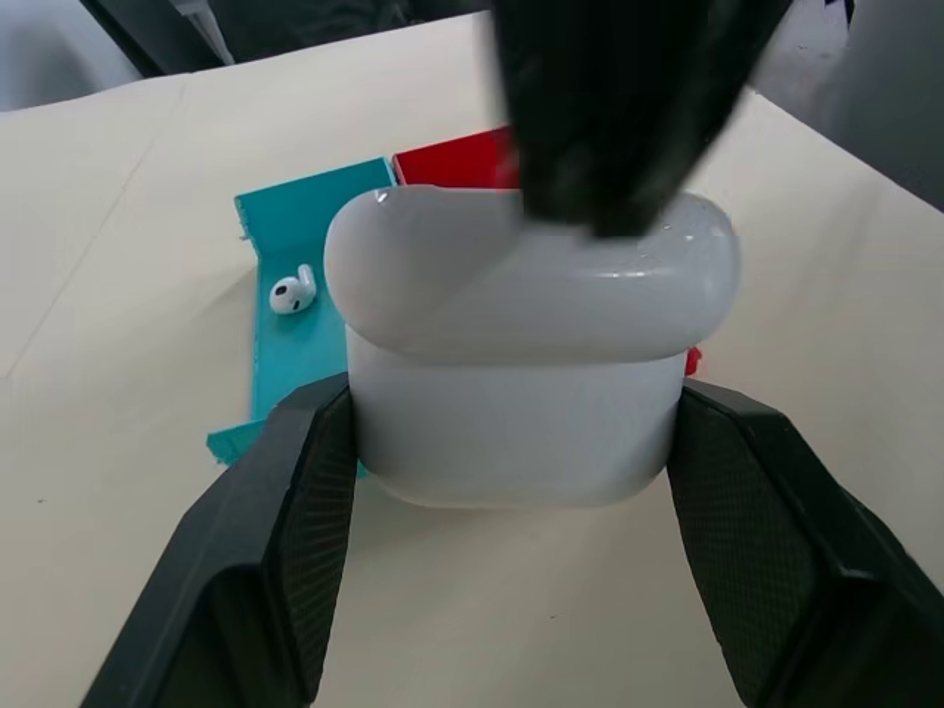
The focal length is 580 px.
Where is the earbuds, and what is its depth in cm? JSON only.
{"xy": [294, 291], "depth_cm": 26.4}
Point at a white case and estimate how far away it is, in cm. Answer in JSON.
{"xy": [528, 354], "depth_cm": 7.6}
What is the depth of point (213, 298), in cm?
29.1
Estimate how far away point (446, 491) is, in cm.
8.7
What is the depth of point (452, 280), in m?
0.07
